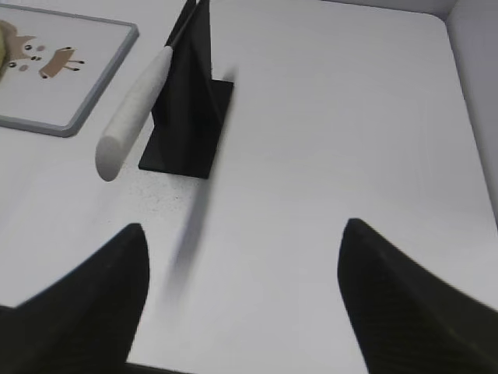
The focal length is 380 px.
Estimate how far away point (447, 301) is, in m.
0.08
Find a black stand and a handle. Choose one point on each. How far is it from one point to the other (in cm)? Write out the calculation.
Black stand: at (189, 112), depth ≈ 40.5 cm
Handle: at (118, 138), depth ≈ 24.9 cm
Offset in the image plane ≈ 4.6 cm
Depth offset = 40.5 − 24.9 = 15.6 cm
Total distance = √(offset in the image plane² + depth offset²) = √(4.6² + 15.6²) = 16.3 cm
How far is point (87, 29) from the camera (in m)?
0.56
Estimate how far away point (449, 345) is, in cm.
6.8
